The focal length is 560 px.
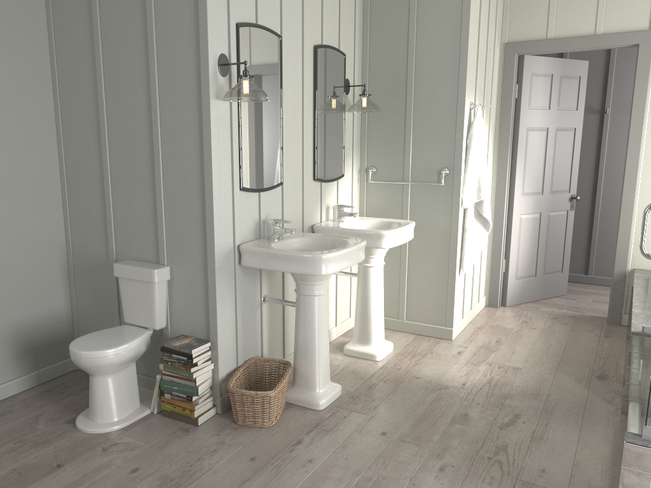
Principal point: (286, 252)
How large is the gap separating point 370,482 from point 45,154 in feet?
8.27

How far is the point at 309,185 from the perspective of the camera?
3.61m

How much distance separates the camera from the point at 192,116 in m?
2.78

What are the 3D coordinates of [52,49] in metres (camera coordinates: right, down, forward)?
(-1.34, -1.17, 3.23)

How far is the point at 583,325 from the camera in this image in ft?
14.5

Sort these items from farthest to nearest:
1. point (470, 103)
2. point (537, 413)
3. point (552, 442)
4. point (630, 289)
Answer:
point (630, 289) → point (470, 103) → point (537, 413) → point (552, 442)

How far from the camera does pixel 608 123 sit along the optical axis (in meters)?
5.34

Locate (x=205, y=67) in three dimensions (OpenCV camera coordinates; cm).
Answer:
(-39, -89, 268)

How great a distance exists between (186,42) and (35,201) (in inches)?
52.3

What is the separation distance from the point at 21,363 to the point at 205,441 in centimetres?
131

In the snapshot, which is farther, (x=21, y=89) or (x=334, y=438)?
(x=21, y=89)

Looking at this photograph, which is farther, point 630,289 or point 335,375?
point 630,289

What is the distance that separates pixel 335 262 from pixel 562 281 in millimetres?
3351

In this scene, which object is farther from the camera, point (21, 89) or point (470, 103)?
point (470, 103)

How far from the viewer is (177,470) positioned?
2.51 metres

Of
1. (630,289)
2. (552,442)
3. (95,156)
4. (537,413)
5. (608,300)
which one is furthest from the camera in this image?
(608,300)

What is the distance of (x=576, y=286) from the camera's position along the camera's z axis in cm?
559

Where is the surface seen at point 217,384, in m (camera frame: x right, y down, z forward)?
(-0.37, 0.70, 2.99)

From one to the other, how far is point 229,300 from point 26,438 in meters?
1.21

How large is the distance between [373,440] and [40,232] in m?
2.22

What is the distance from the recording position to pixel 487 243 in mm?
4852

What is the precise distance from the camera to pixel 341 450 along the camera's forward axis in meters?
2.66

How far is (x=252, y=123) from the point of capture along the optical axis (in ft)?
9.81
